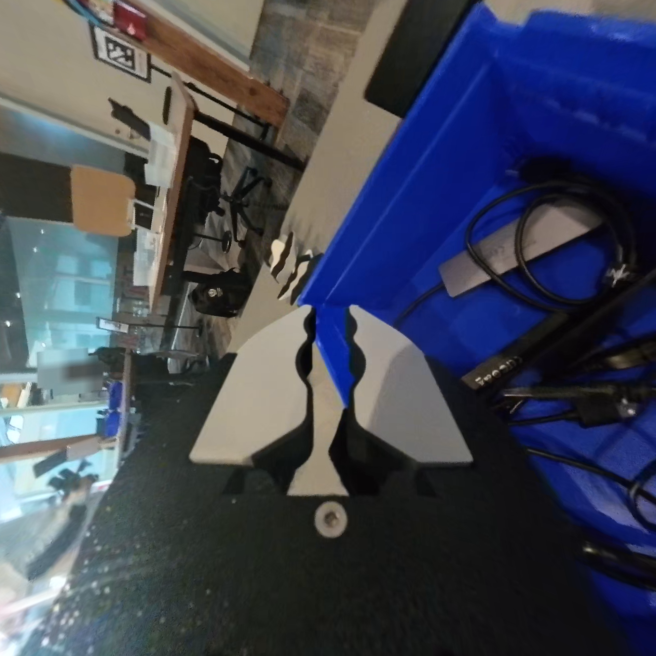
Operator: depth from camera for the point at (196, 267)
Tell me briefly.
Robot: Somewhere near 2.37 meters.
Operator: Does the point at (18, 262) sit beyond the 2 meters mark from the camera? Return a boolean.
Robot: True
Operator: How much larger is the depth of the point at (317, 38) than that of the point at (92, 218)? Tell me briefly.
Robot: 0.41 meters farther.
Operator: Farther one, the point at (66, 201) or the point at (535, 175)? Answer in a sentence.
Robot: That would be the point at (66, 201).
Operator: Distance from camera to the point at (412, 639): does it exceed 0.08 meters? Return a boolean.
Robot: False
